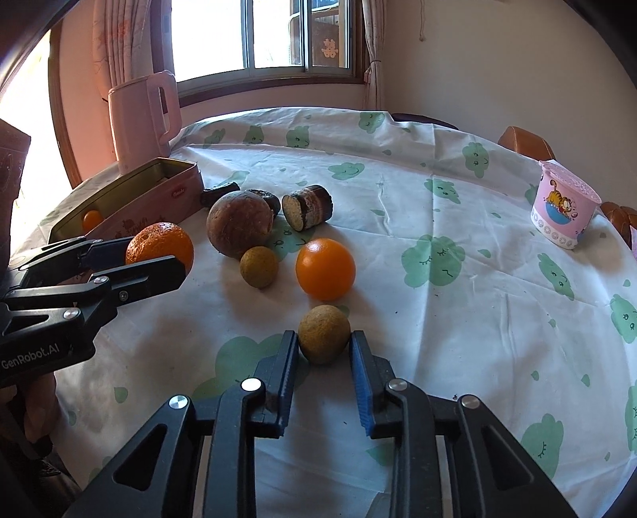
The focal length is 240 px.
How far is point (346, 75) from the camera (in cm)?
163.1
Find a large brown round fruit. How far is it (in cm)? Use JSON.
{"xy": [240, 223], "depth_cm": 15.4}
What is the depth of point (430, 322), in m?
0.134
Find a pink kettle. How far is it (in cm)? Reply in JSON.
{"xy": [139, 120], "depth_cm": 32.3}
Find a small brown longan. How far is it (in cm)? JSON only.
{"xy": [323, 334], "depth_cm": 11.0}
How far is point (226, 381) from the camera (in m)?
0.112
